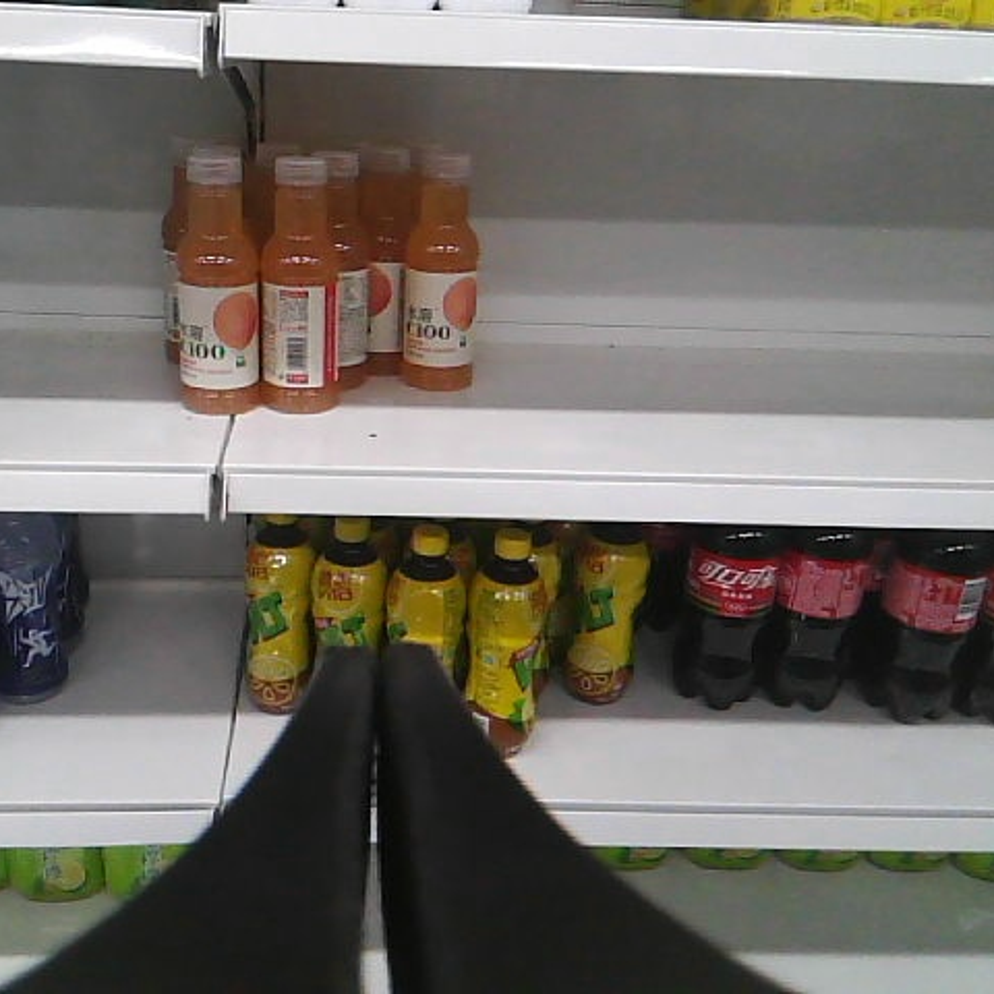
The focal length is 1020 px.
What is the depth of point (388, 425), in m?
0.815
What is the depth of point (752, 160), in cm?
98.9
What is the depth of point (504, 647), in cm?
85.9
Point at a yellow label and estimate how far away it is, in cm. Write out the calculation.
Pixel: (425, 609)
Edges: (387, 623), (461, 626)
Span in the image = sqrt((461 - 387)**2 + (626 - 623)**2) = 74 px
Physical span ~ 6.3 cm
Distance from the camera = focal length * physical span / span in the image = 1020 * 6.3 / 74 = 86.8 cm
